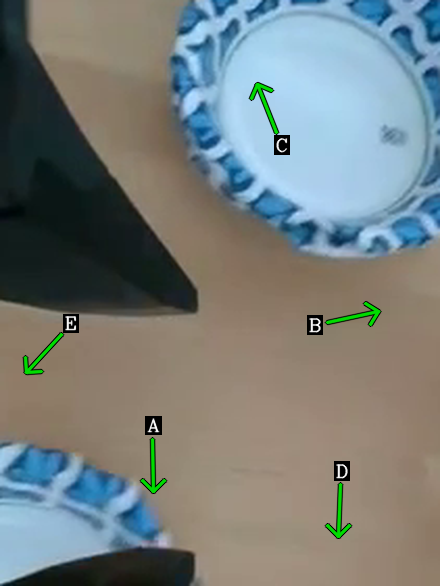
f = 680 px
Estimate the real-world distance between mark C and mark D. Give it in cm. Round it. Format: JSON {"value_cm": 25}
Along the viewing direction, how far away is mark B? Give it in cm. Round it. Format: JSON {"value_cm": 38}
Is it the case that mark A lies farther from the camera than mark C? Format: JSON {"value": false}
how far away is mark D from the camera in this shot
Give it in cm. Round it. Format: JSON {"value_cm": 34}
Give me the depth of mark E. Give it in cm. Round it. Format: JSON {"value_cm": 34}
